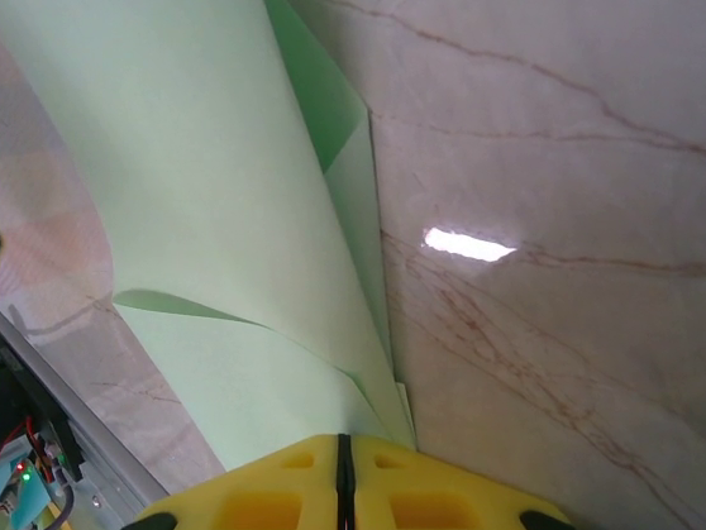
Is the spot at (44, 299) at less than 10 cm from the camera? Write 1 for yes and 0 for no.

0

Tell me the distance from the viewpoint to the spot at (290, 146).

6.7 cm

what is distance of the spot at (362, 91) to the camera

6.2 cm

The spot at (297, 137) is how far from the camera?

6.6 cm

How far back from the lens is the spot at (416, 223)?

6.4 cm

